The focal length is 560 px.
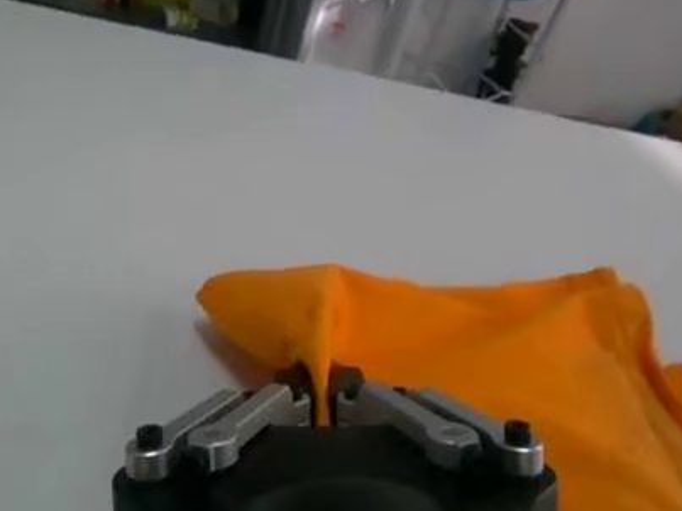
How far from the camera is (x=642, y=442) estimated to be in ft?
0.971

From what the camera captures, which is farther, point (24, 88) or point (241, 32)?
point (241, 32)

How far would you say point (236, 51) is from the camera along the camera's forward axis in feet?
1.824

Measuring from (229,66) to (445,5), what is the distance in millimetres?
1215

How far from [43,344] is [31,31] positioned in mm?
358

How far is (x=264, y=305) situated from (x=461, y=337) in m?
0.107

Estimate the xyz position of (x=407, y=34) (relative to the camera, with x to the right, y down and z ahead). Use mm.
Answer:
(175, -599, 1526)

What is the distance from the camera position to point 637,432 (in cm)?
29.8

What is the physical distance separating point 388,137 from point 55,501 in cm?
39.5

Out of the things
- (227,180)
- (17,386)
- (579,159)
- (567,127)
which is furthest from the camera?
(567,127)

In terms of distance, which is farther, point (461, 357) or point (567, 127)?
point (567, 127)

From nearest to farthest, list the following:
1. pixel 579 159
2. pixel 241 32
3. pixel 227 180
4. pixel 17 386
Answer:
pixel 17 386
pixel 227 180
pixel 579 159
pixel 241 32

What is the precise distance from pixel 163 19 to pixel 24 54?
118.1 centimetres

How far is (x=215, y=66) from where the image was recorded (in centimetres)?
51.2

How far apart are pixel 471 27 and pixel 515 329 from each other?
5.968ft

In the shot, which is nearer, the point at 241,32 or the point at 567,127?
the point at 567,127

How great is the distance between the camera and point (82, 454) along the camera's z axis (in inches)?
7.89

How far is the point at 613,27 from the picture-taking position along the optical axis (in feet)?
6.698

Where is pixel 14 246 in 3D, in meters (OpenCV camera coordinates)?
(-0.165, -0.005, 0.266)

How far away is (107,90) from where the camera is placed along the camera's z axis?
417 millimetres

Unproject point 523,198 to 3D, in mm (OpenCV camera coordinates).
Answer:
(152, -48, 488)

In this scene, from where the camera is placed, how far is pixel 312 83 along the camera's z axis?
1.804 feet

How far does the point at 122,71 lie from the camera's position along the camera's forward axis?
450 millimetres
